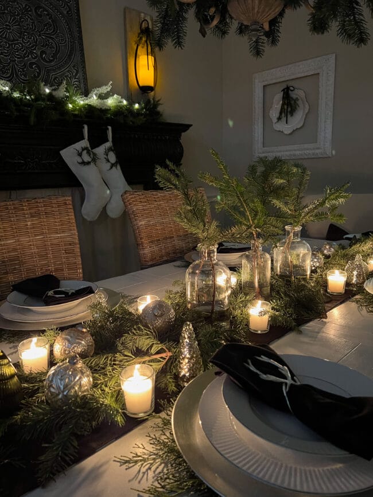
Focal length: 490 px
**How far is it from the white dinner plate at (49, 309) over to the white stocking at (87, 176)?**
1.607 metres

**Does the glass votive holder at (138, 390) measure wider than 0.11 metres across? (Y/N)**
N

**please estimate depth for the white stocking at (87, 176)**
2.588 metres

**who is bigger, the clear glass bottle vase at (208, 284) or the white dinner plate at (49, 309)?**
the white dinner plate

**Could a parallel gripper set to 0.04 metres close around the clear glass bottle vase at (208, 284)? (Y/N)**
N

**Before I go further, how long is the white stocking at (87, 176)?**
0.496 metres

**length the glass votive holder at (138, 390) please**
0.083 metres

